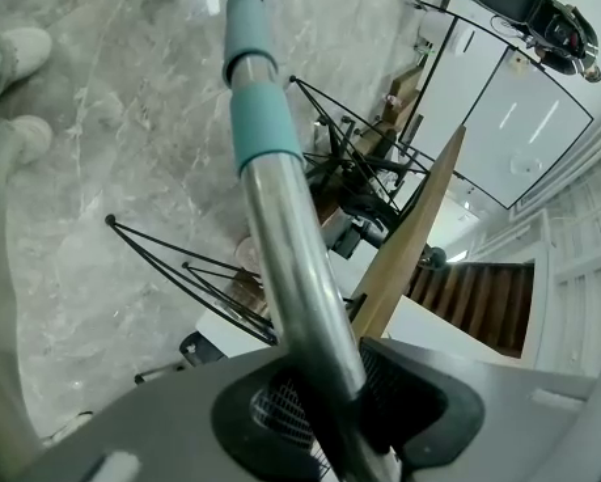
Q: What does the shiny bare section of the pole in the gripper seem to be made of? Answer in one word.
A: Metal
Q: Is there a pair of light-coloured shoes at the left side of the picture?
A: Yes, two light-coloured shoes can be seen at the left edge.
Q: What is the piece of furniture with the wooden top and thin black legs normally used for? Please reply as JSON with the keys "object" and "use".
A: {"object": "table", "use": "holding things up on a flat surface, such as for working or eating"}
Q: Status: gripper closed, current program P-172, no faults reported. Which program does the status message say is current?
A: The current program is P-172.
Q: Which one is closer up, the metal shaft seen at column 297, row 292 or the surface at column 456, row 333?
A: metal shaft seen at column 297, row 292
